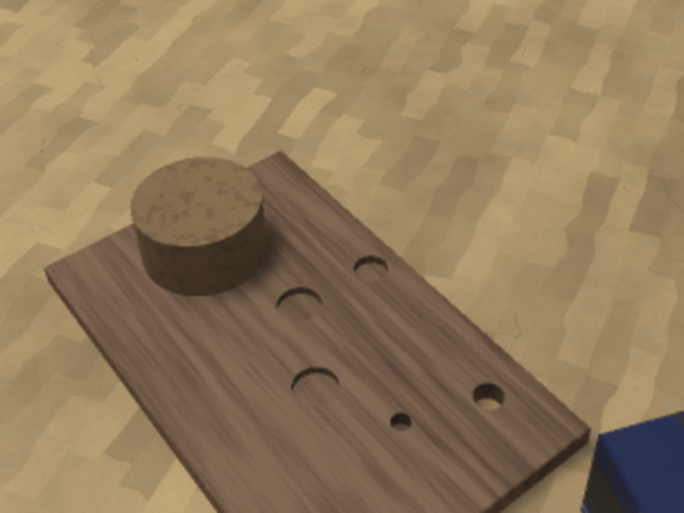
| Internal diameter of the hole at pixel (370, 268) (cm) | 1.2 |
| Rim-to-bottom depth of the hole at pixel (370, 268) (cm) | 0.4 |
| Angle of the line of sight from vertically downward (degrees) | 44 |
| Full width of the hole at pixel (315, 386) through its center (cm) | 1.5 |
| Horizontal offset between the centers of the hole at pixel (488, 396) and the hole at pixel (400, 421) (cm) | 2.9 |
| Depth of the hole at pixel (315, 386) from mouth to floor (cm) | 0.3 |
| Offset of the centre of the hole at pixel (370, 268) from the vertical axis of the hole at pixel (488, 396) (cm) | 6.7 |
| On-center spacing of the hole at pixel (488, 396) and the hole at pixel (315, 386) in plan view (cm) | 5.5 |
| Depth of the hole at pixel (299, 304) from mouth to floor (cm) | 0.3 |
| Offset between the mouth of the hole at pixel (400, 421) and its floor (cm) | 0.6 |
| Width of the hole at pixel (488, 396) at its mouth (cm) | 1.0 |
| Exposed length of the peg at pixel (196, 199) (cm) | 2.5 |
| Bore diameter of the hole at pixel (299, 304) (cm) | 1.6 |
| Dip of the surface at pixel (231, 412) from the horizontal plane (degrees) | 0 |
